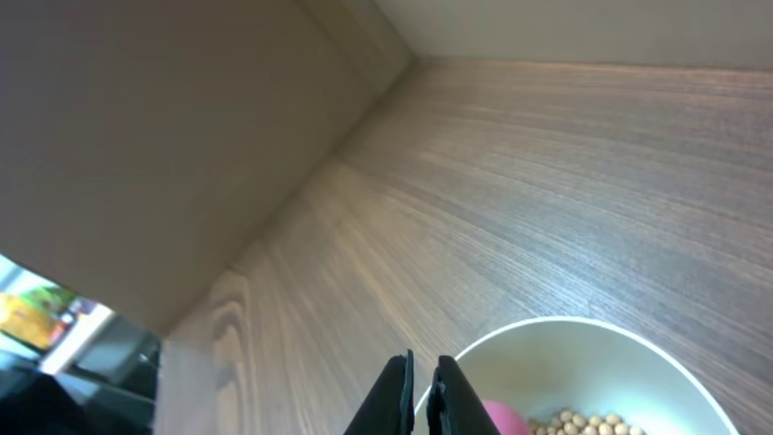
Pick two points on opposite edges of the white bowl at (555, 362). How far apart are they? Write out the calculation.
Real size ~ 12.3 cm
Edge pixels: (473, 345), (725, 413)
Apparent size = sqrt((725 - 473)**2 + (413 - 345)**2) = 261 px
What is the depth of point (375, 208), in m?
0.65
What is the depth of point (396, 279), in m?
0.51
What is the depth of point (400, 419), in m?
0.07
